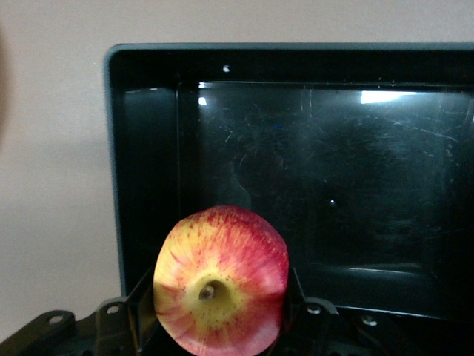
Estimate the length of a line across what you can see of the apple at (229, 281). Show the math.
Physical span ~ 6.3 cm
Opposite edges: (152, 281), (287, 281)
Apparent span = 287 - 152 = 135 px
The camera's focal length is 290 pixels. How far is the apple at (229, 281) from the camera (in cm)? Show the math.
Distance = focal length * physical span / apparent span = 290 * 6.3 / 135 = 13.5 cm
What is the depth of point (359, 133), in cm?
25.3
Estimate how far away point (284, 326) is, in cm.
12.9
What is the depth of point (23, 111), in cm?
30.1
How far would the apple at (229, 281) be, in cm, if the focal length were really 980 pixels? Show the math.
Distance = focal length * physical span / apparent span = 980 * 6.3 / 135 = 45.7 cm
